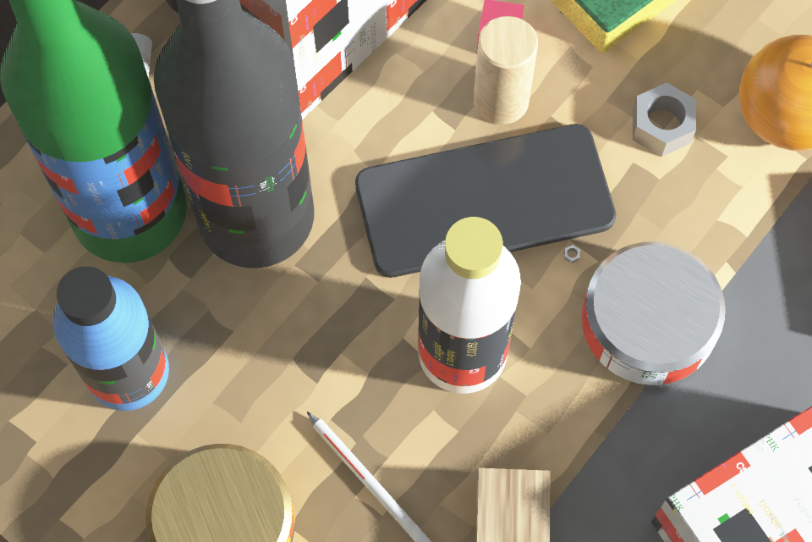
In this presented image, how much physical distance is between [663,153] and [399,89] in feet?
0.590

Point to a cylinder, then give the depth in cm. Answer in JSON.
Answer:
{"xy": [504, 69], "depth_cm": 96.2}

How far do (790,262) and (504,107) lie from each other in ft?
0.684

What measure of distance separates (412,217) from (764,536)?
0.977ft

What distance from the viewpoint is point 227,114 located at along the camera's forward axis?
81.1cm

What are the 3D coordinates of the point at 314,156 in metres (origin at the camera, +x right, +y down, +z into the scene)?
(-0.060, -0.075, 1.024)

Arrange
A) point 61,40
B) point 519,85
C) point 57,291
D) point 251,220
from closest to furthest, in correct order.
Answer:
point 61,40
point 57,291
point 251,220
point 519,85

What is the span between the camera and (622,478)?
0.946 m

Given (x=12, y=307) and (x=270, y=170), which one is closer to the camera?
(x=270, y=170)

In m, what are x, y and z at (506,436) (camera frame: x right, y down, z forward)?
(0.061, 0.101, 0.955)

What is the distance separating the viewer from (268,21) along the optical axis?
3.085 ft

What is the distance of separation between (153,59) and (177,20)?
1.31 inches

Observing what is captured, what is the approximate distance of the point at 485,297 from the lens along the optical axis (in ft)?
2.741

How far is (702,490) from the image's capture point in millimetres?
876

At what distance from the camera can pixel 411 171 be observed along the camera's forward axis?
101.1cm

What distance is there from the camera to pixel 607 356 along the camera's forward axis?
949 millimetres

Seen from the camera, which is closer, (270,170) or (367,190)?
(270,170)

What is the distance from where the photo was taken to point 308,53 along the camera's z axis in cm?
96.9
